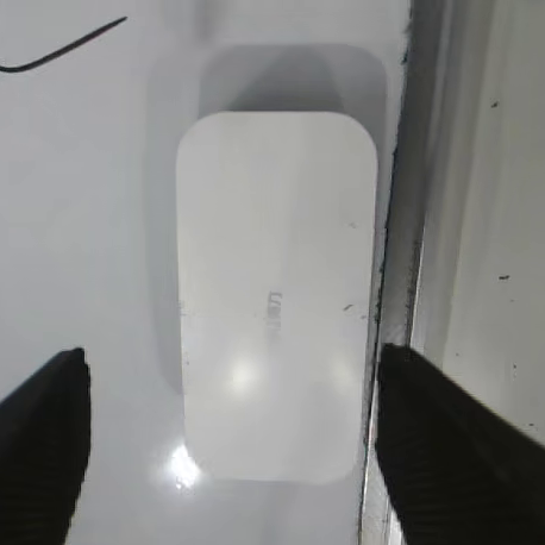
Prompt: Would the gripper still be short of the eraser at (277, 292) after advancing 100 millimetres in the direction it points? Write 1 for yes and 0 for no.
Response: 0

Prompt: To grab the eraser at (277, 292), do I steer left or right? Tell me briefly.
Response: With the gripper as reference, the eraser at (277, 292) sits to the right.

